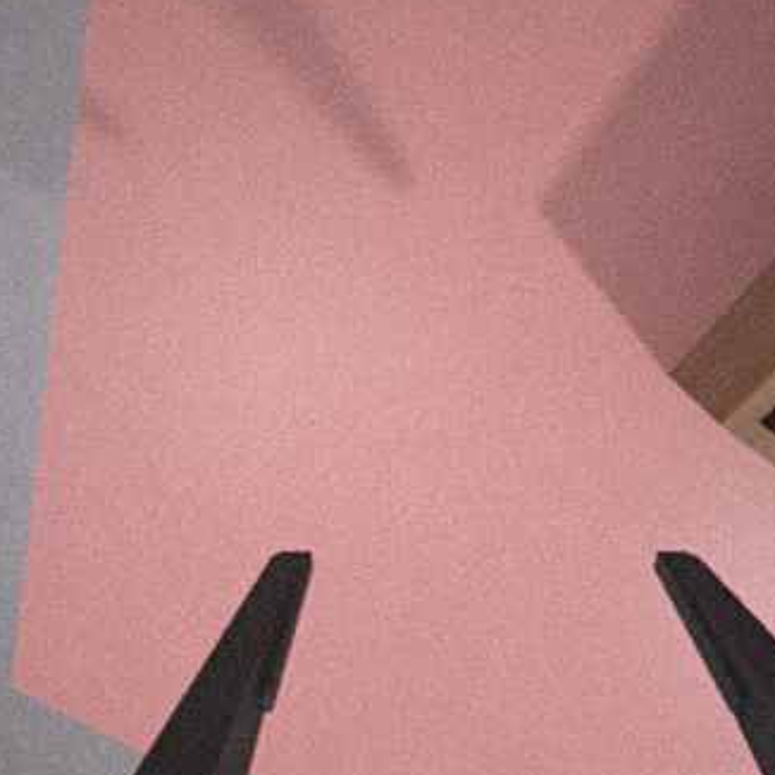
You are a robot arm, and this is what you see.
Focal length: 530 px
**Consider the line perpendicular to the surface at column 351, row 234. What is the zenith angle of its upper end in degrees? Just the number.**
0

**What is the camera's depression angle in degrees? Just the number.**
69

